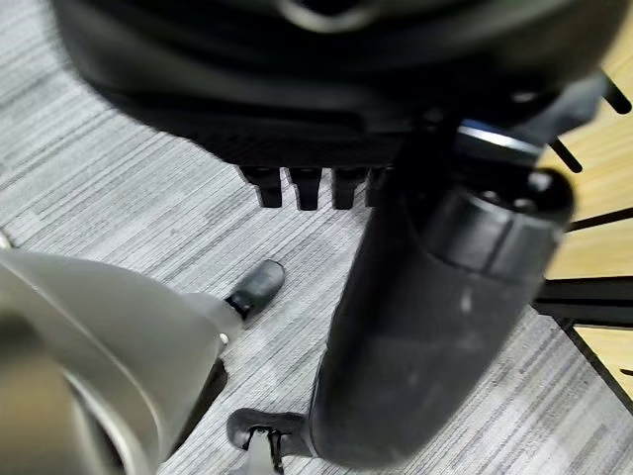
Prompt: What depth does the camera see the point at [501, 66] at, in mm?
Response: 42

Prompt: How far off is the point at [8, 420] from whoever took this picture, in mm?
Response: 94

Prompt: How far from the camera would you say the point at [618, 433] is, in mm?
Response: 652

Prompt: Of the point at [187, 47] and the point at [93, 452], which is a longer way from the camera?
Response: point at [93, 452]

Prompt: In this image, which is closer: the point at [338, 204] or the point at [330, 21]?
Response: point at [330, 21]

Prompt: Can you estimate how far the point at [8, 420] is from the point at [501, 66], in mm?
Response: 159

